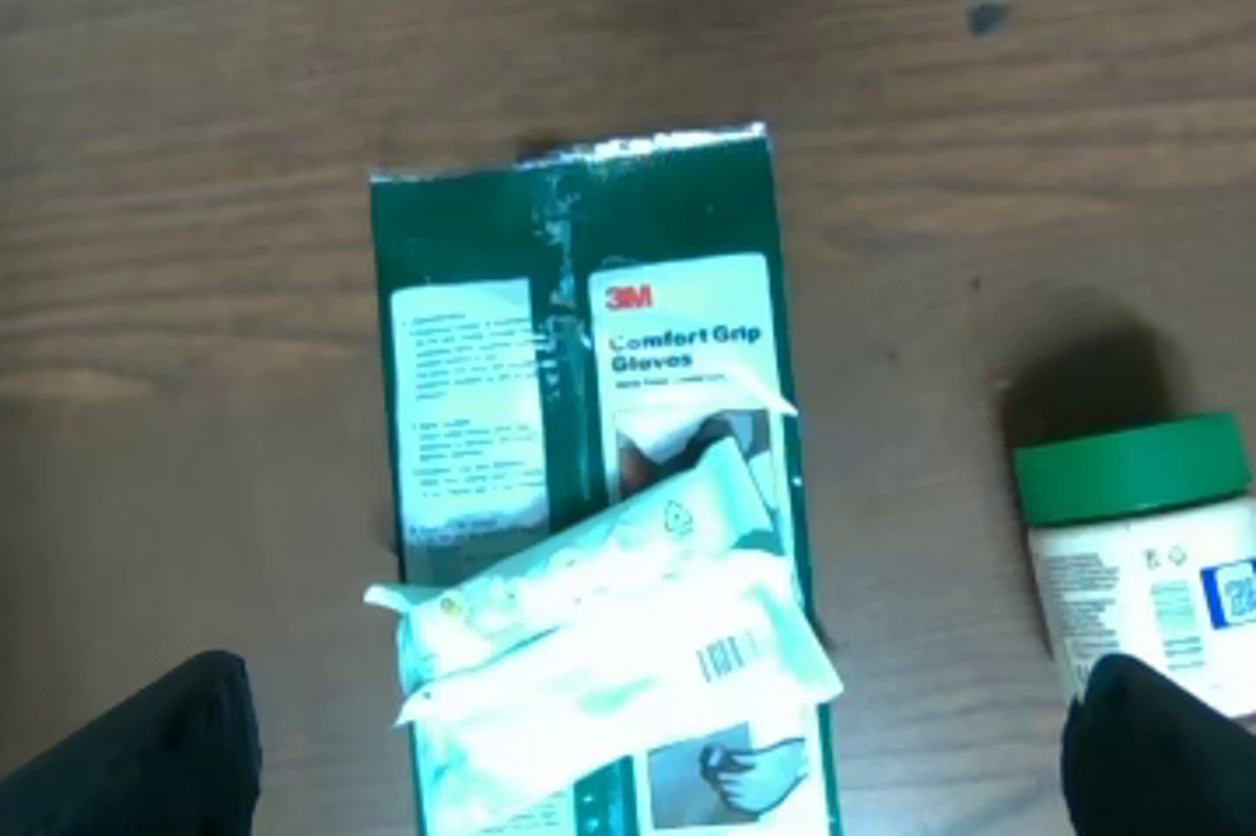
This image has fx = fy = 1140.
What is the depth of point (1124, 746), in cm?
8.5
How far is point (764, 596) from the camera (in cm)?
35.2
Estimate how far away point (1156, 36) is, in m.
0.401
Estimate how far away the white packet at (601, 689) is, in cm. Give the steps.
Actual span ≈ 12.5 cm
Endpoints: (422, 756), (802, 616)
Span in pixels = sqrt((802 - 422)^2 + (756 - 616)^2) = 405 px
Distance = focal length * actual span / span in pixels = 1140 * 12.5 / 405 = 35.2 cm
